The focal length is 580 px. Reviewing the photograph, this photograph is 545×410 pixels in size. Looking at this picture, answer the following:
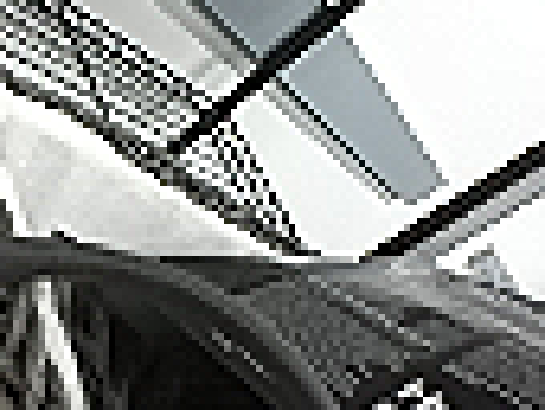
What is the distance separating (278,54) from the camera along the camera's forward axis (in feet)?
2.745

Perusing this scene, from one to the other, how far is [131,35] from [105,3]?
0.068 meters

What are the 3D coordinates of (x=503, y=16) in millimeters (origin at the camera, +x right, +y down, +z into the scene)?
(406, -335, 1075)

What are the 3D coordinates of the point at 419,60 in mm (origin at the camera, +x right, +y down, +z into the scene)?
(264, -260, 1081)

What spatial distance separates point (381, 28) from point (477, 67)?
0.312 metres

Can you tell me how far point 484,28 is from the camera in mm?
1080

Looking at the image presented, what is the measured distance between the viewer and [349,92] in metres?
0.996

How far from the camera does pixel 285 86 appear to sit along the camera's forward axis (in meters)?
0.896

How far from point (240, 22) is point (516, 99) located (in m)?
0.837

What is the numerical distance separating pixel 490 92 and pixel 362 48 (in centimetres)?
44.4

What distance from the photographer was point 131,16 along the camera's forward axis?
74.3 cm

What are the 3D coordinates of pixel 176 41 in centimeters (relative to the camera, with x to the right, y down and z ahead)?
(-13.7, -23.1, 81.2)

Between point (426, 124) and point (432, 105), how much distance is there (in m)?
0.058

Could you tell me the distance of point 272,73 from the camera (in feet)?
2.788

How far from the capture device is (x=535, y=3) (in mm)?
1085

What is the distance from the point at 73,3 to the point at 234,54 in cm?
23.3

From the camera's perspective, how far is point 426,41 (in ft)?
3.419

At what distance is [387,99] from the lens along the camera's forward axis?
3.618 ft
